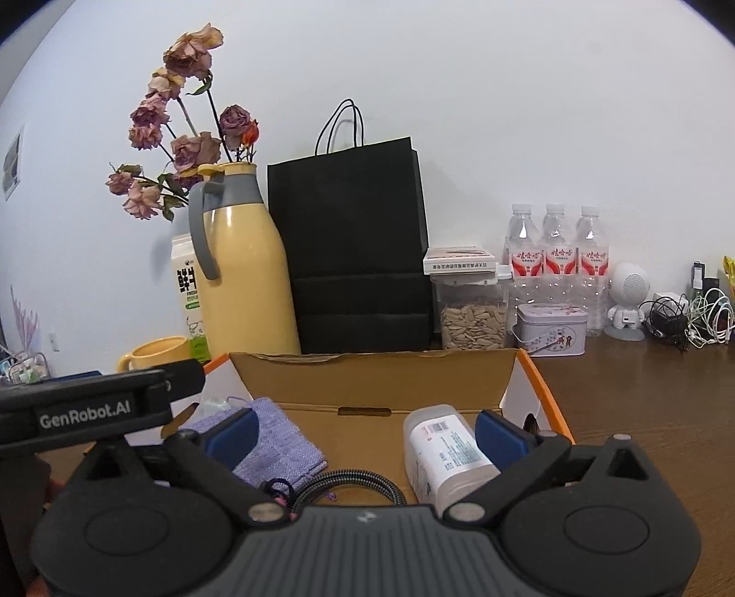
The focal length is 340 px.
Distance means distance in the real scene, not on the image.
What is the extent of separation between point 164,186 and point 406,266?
1.577 feet

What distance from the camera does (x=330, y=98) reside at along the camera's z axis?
54.0 centimetres

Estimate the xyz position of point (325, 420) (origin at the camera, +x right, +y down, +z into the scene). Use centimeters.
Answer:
(-4.5, 9.5, 35.9)

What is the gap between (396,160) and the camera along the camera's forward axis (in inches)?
17.58

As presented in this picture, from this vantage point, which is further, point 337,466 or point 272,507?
point 337,466

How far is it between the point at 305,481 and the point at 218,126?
0.496 meters

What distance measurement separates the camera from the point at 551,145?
472mm

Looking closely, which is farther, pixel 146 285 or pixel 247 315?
pixel 146 285

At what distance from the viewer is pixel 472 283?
44.8 centimetres

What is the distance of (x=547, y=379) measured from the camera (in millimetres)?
391

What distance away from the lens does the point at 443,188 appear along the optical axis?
55.1cm

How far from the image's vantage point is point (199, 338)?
0.558 m

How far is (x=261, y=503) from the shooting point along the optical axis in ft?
0.193

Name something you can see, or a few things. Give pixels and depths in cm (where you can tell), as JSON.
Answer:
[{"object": "white figurine", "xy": [627, 299], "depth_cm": 46.0}, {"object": "white bottle", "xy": [441, 455], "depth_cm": 18.7}, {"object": "black braided cable", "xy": [349, 482]}, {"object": "tin", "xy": [551, 329], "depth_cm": 44.2}, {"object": "pouch", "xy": [280, 446], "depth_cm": 27.6}, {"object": "seed jar", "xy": [473, 317], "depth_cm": 47.4}]

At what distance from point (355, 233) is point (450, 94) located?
31.9cm

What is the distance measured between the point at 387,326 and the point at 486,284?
0.538ft

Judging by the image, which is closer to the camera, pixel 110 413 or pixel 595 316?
pixel 110 413

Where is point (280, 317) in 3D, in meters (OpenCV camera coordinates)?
(-0.120, -0.020, 0.462)
